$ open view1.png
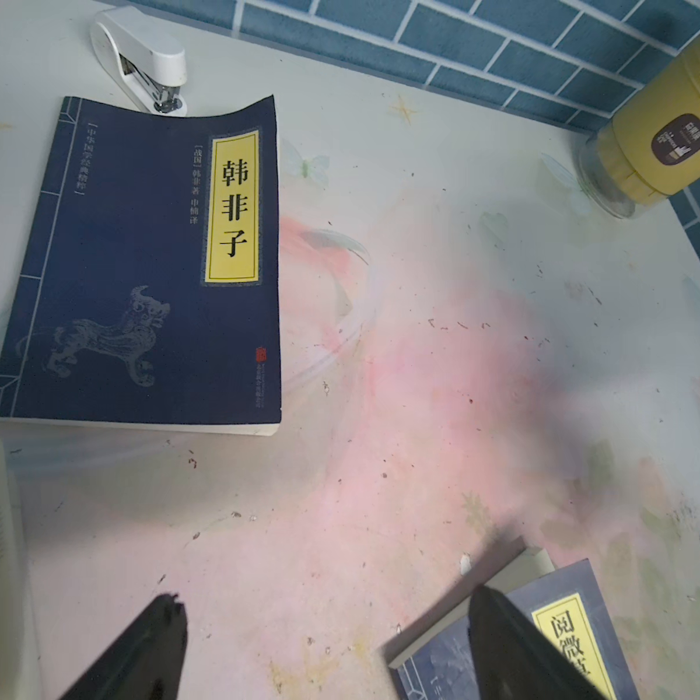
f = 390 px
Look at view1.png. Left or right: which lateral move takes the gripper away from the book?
right
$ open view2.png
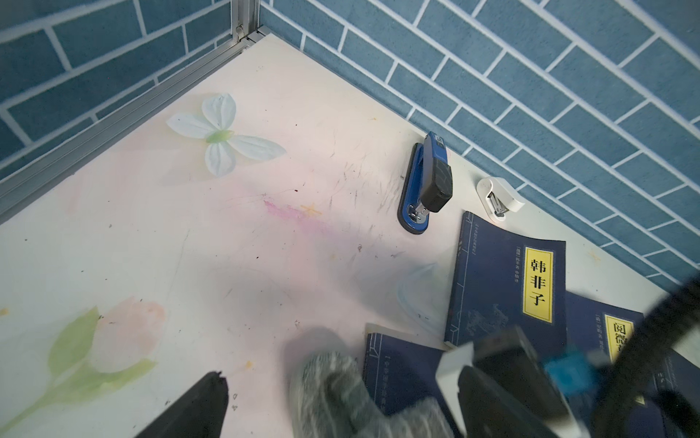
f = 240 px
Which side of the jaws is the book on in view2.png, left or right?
right
